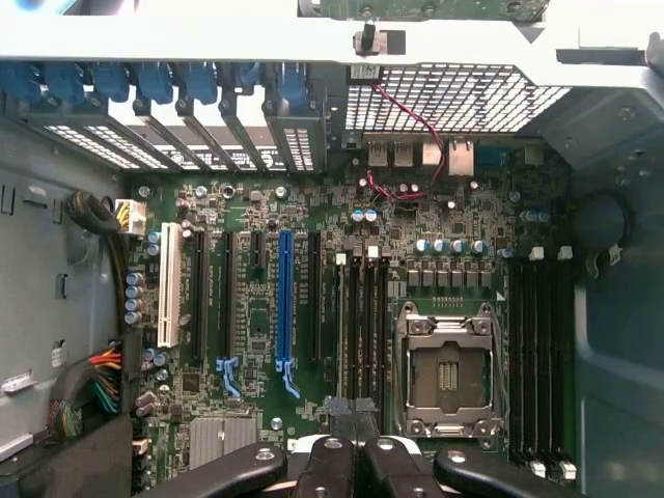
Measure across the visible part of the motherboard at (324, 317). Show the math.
True size: about 26.4 cm
Edge pixels: (143, 331), (511, 304)
Size in pixels = sqrt((511 - 143)^2 + (331 - 304)^2) = 369 px
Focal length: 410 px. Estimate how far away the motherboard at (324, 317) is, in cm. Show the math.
Depth = focal length * true size / size in pixels = 410 * 26.4 / 369 = 29.3 cm
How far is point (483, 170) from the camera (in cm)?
29.9
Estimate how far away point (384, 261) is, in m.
0.286
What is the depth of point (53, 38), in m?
0.149
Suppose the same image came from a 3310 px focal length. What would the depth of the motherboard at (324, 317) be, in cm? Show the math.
Depth = focal length * true size / size in pixels = 3310 * 26.4 / 369 = 236.8 cm
